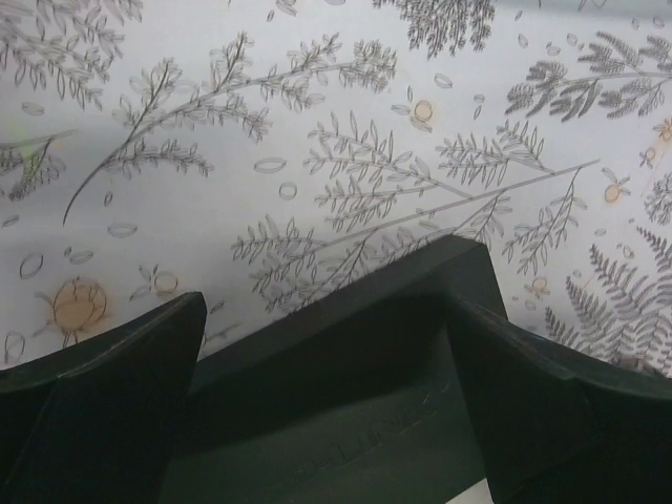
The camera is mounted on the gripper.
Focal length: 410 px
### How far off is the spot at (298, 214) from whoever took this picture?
About 15.6 centimetres.

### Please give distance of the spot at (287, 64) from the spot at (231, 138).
Around 3.3 centimetres, point to point.

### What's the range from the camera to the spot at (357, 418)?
Its depth is about 15.3 centimetres.

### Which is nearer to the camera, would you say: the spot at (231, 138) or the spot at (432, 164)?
I'd say the spot at (231, 138).

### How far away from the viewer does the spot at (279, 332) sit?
Approximately 15.5 centimetres.

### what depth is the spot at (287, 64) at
I'd estimate 14.4 centimetres.

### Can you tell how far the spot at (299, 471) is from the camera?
The depth is 15.1 centimetres.

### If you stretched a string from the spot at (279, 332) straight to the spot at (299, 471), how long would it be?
roughly 5.2 centimetres

